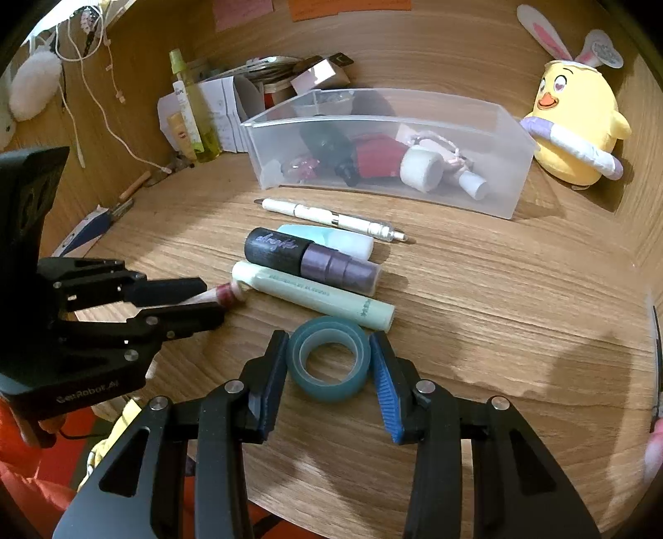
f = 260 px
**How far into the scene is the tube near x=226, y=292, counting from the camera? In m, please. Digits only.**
0.154

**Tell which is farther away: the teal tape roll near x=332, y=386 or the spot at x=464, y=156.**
spot at x=464, y=156

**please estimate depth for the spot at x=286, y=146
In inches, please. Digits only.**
8.4

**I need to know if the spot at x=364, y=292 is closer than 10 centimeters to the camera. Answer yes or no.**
No

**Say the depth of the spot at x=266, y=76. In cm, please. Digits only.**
29.1

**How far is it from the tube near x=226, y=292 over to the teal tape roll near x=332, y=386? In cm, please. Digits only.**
9.2

